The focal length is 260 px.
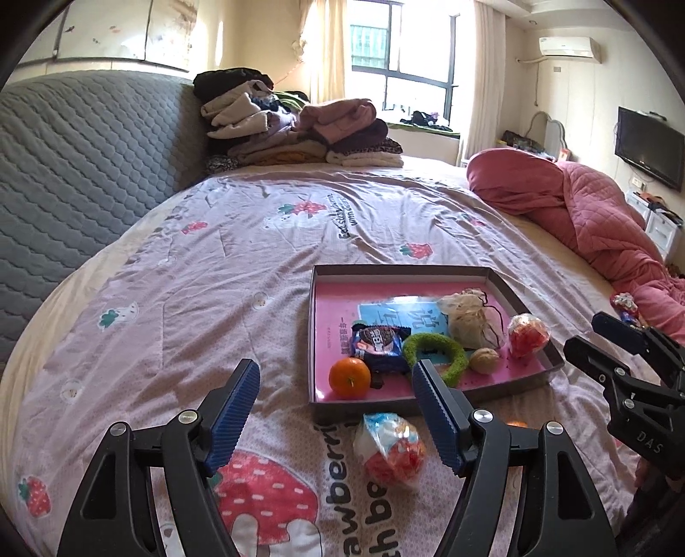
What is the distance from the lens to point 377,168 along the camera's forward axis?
1.14m

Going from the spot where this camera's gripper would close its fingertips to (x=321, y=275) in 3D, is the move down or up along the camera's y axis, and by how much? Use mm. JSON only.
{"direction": "up", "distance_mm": 62}

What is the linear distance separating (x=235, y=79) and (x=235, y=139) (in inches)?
14.25

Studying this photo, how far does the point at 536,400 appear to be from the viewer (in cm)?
22.8

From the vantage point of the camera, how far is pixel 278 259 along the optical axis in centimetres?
44.7

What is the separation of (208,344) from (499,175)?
1.00 metres

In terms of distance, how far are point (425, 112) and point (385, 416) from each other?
3552mm

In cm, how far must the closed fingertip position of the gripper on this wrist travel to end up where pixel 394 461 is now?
9.2

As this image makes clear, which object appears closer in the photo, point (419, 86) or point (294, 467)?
point (294, 467)

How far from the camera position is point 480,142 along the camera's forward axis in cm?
232.1

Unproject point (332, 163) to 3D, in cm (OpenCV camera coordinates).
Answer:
(-3.1, -62.7, 116.3)

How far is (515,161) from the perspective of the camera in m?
0.71

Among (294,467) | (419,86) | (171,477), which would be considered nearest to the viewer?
(171,477)

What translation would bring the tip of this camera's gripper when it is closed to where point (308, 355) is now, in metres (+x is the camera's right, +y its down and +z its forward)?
(-0.029, 0.027, 0.128)

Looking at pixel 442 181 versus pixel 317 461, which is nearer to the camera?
pixel 317 461

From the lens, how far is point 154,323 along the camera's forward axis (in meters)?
0.30

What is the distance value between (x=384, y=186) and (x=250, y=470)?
837 millimetres

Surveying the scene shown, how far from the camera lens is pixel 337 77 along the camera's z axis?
6.256 ft

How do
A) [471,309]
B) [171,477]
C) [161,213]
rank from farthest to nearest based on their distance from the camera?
[161,213]
[471,309]
[171,477]

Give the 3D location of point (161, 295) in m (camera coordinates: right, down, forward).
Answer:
(-0.276, 0.003, 0.346)

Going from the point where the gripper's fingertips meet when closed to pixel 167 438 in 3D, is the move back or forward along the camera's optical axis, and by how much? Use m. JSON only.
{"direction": "back", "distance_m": 0.071}

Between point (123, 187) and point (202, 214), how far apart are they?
1.103 feet

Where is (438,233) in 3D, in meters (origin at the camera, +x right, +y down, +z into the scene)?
(0.228, -0.138, 0.565)

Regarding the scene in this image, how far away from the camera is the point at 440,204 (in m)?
0.71

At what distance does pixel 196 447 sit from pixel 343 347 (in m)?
0.24

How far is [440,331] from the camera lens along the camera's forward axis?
0.32 metres
